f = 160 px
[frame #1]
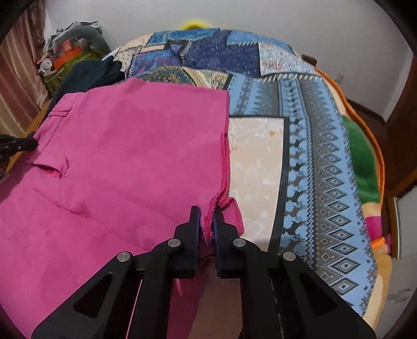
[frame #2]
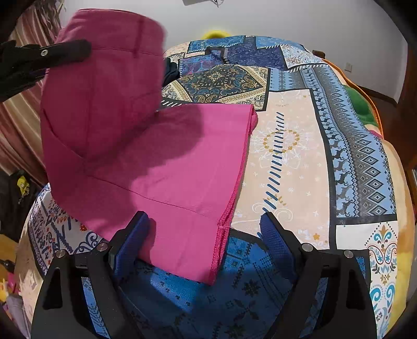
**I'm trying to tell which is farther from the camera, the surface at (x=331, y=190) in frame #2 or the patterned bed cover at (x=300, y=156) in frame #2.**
The patterned bed cover at (x=300, y=156) in frame #2

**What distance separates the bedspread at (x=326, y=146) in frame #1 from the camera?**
0.140 meters

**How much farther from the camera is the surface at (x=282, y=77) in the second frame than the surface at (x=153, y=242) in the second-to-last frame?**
0.195 meters

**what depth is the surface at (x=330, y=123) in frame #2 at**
0.183 meters

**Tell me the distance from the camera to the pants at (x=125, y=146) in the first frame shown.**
0.165 meters

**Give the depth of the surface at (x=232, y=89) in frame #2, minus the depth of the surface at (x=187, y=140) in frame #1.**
0.125 meters

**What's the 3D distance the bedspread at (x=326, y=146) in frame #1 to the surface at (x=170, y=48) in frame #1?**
0.487 meters

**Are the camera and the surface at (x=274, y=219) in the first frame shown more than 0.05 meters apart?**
Yes

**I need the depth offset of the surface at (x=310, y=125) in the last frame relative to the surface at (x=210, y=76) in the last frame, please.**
-0.130 meters

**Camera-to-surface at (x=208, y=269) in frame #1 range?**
0.101 meters

